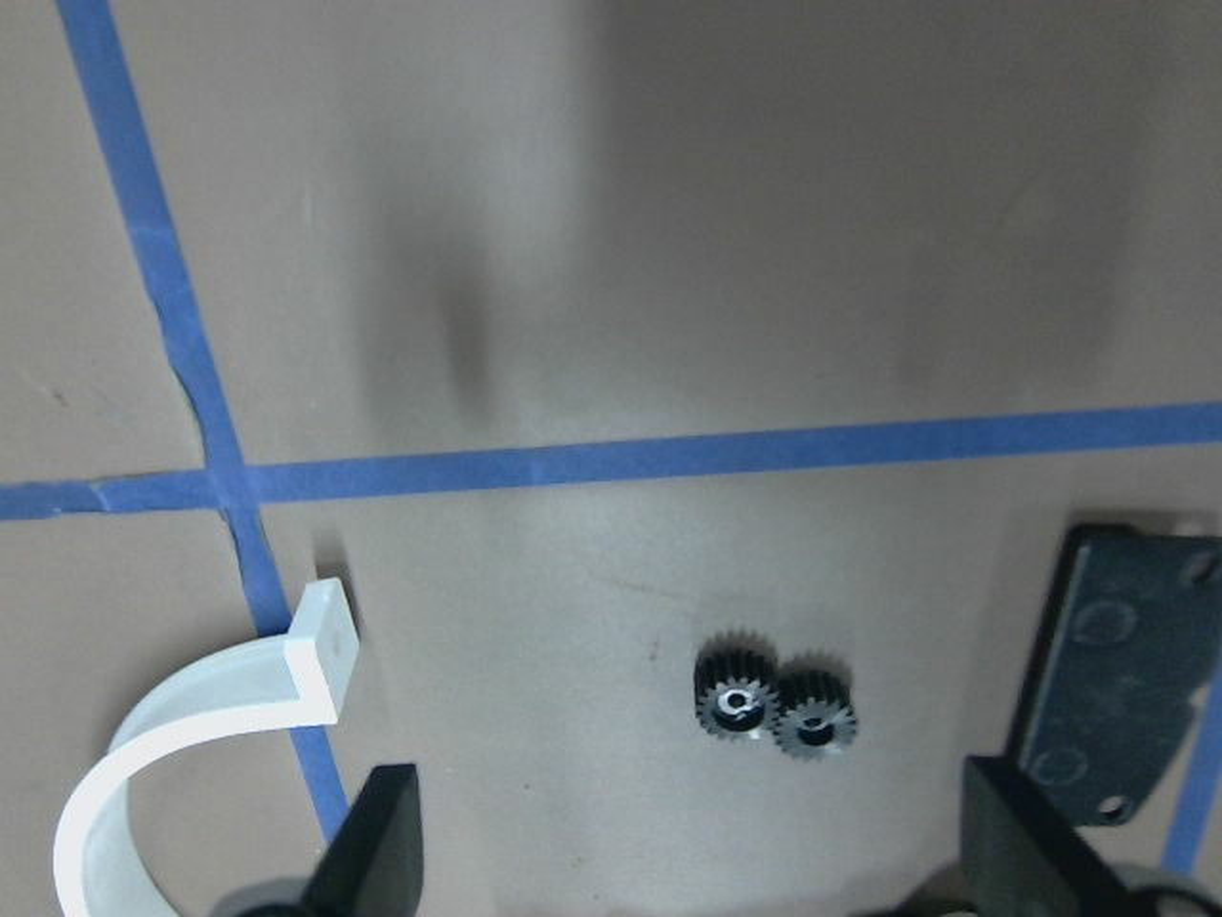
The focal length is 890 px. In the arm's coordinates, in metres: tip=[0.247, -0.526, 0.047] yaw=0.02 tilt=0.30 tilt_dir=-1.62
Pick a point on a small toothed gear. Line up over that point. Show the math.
Small toothed gear: at (816, 725)
Where the gripper would land: (672, 593)
Gap right in the image ≈ 0.036 m
Gap up in the image ≈ -0.037 m
Image right, in the arm's axes = (cos(yaw), sin(yaw)) = (cos(0.02), sin(0.02)) = (1.000, 0.020)
Image up, in the arm's axes = (-sin(yaw), cos(yaw)) = (-0.020, 1.000)
Move = gap right × image right + gap up × image up = 0.036 × (1.000, 0.020) + (-0.037) × (-0.020, 1.000) = (0.037, -0.036) m
Target = tip + move = (0.247, -0.526) + (0.037, -0.036) = (0.284, -0.562) m
Distance to move = √(0.037² + (-0.036)²) = 0.052 m
Already lined up (within 0.02 m)? 0.052 ≥ 0.02, so no
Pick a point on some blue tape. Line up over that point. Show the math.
Blue tape: at (107, 109)
Where the gripper would land: (672, 593)
Gap right in the image ≈ -0.108 m
Gap up in the image ≈ 0.113 m
Image right, in the arm's axes = (cos(yaw), sin(yaw)) = (cos(0.02), sin(0.02)) = (1.000, 0.020)
Image up, in the arm's axes = (-sin(yaw), cos(yaw)) = (-0.020, 1.000)
Move = gap right × image right + gap up × image up = -0.108 × (1.000, 0.020) + 0.113 × (-0.020, 1.000) = (-0.110, 0.111) m
Target = tip + move = (0.247, -0.526) + (-0.110, 0.111) = (0.137, -0.415) m
Distance to move = √((-0.110)² + 0.111²) = 0.156 m
Already lined up (within 0.02 m)? 0.156 ≥ 0.02, so no
